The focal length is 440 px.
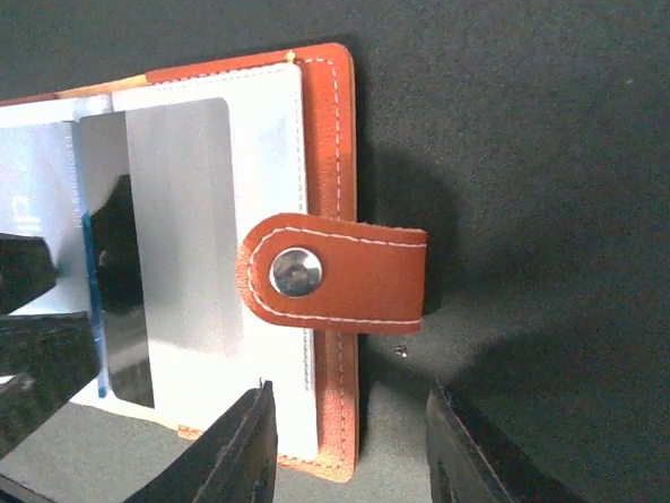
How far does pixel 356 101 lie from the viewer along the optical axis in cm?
10.0

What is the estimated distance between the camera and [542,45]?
0.273 ft

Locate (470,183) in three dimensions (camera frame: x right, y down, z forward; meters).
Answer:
(0.028, -0.014, 0.092)

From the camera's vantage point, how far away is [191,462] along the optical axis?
62mm

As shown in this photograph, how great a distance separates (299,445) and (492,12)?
10.7cm

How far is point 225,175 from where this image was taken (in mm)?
108

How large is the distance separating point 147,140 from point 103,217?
0.090 ft

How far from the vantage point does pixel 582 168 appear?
0.083 meters

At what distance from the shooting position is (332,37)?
0.101m

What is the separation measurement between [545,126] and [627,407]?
58mm

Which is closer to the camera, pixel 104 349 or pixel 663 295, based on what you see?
pixel 663 295

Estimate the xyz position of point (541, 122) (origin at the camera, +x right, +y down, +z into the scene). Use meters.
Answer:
(0.040, -0.025, 0.085)

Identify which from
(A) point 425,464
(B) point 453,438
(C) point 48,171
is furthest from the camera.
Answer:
(C) point 48,171

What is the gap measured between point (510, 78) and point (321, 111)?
39 millimetres

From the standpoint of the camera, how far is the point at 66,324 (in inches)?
3.73

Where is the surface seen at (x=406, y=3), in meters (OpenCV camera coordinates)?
(0.015, -0.052, 0.093)

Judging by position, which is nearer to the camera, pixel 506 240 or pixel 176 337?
pixel 506 240

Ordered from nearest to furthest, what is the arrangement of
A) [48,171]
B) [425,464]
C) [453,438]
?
[453,438] → [425,464] → [48,171]

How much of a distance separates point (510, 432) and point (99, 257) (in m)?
0.119

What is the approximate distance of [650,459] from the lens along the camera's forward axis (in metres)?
0.085

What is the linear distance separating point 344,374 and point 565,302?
5.1 cm

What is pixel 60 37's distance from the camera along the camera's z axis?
13.8cm

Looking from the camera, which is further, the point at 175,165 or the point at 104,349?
the point at 104,349
